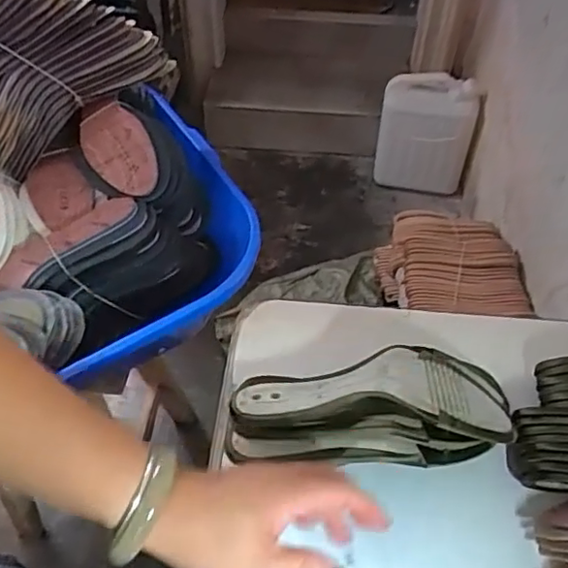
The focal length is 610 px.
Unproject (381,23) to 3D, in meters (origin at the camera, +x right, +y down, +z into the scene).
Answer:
(0.330, -0.883, 2.064)

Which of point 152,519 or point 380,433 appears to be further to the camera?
point 380,433

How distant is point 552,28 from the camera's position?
1.219 meters

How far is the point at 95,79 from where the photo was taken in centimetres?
77.5

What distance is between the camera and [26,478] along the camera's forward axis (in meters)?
0.340

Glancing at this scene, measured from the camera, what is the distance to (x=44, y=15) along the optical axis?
0.737m

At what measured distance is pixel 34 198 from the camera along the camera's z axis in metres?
0.754

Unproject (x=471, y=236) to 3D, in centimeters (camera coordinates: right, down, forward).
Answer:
(42.7, -10.9, 138.5)

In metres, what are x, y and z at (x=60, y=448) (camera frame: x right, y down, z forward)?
(-0.127, 0.093, 0.346)

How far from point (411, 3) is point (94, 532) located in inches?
73.57

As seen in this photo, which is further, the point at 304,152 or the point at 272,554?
the point at 304,152

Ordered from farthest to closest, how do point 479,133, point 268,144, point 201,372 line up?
point 268,144
point 479,133
point 201,372

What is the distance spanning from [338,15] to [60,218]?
160.2 cm

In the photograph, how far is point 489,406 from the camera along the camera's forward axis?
1.669 ft

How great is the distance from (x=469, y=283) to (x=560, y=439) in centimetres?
80.6

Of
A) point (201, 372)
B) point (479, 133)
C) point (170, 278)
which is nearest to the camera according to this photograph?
point (170, 278)

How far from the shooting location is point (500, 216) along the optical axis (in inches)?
58.00

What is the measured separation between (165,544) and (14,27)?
2.065ft

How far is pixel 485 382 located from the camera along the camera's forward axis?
54.0 centimetres

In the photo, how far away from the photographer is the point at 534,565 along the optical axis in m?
0.494

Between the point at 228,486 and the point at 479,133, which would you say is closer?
the point at 228,486

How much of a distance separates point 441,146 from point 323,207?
39.1 centimetres

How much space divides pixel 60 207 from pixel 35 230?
0.136 ft
